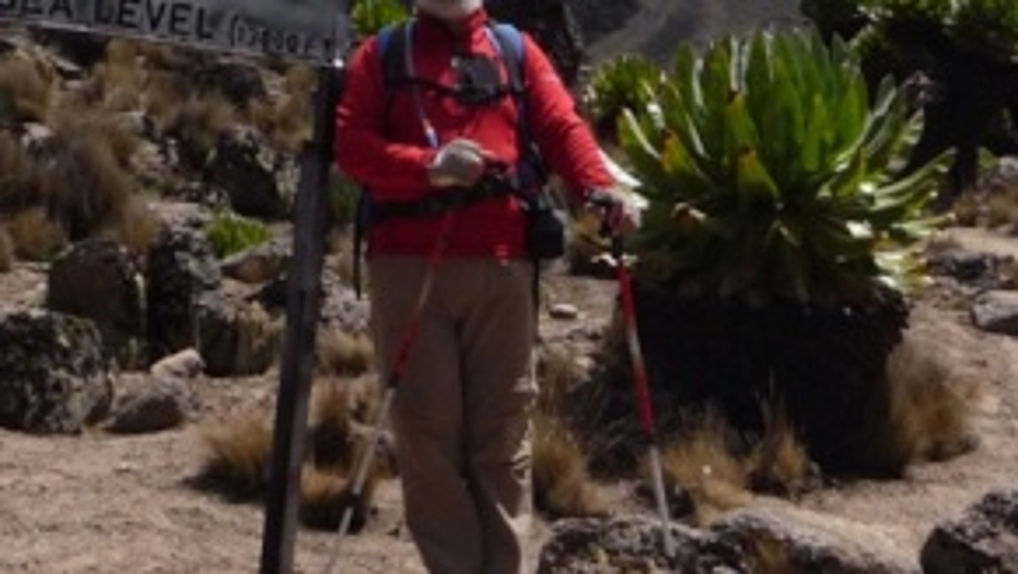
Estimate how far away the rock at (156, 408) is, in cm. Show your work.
Endpoints: (111, 404), (195, 404)
Real size ≈ 31.0 cm
Size in the image = 195 − 111 = 84 px
Focal length ≈ 2190 px
Distance from the camera = focal length × real size ÷ size in the image = 2190 × 31.0 ÷ 84 = 808.2 cm
